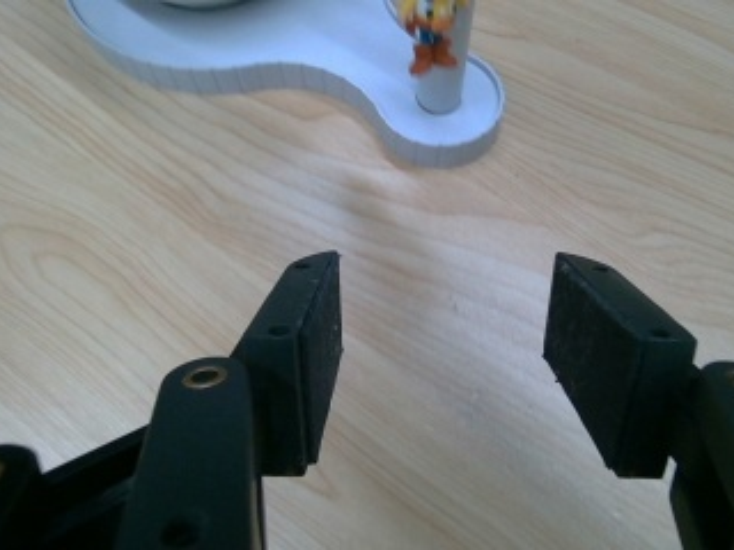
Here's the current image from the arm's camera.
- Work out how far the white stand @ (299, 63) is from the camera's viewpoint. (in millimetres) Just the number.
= 231
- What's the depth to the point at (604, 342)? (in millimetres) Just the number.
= 81
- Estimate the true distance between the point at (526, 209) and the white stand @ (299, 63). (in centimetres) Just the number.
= 12.3
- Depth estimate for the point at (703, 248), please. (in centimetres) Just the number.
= 19.9
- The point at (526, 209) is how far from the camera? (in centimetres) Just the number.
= 21.0
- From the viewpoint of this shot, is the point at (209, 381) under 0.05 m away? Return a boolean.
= False
